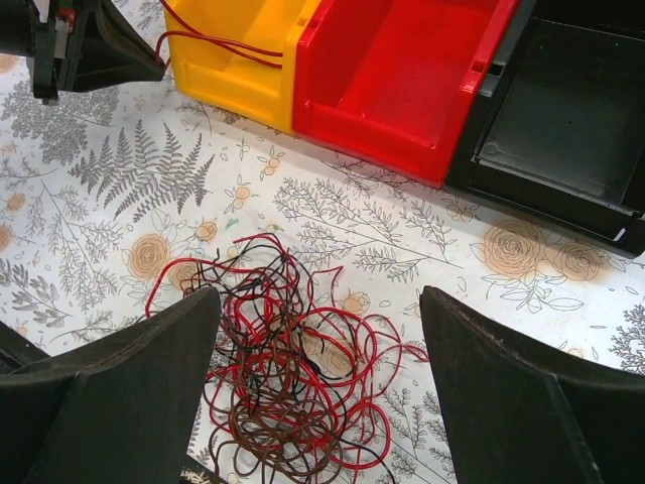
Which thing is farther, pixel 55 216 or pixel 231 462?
pixel 55 216

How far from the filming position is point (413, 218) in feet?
0.967

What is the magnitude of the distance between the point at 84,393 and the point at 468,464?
0.304 ft

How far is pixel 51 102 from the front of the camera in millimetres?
290

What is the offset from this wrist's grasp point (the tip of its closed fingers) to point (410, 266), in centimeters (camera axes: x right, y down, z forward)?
(6.5, -0.5, 13.7)

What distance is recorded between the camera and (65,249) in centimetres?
36.4

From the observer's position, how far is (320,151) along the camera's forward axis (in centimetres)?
32.7

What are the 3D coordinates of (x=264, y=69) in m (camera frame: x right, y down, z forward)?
(-0.053, -0.161, 0.359)

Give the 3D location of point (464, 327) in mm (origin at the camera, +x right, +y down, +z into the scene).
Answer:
(38, 22, 106)

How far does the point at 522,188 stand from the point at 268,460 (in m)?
0.244

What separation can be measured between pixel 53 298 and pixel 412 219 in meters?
0.321

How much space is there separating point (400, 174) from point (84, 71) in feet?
0.842

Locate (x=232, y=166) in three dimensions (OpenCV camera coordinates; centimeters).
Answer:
(-7.9, -6.9, 34.3)

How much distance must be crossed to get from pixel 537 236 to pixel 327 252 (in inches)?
5.86

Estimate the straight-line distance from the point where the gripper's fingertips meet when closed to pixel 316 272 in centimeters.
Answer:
15.2

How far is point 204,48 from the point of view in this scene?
33.2 centimetres

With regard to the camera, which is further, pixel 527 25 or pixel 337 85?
pixel 337 85

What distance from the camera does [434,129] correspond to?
305mm

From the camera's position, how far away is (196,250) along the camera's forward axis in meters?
0.330

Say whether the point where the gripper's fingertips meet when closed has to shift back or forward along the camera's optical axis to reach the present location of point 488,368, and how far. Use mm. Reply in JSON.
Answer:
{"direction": "back", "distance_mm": 59}

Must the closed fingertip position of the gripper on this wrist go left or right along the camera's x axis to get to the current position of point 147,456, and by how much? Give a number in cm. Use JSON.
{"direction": "left", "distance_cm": 3.9}

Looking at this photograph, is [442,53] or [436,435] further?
[442,53]

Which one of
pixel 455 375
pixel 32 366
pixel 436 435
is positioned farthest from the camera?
pixel 436 435

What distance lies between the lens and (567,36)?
29.9 centimetres

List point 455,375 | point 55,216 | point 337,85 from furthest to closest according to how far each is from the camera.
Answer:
point 55,216, point 337,85, point 455,375

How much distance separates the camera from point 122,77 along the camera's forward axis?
1.086ft

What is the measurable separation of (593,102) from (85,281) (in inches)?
17.07
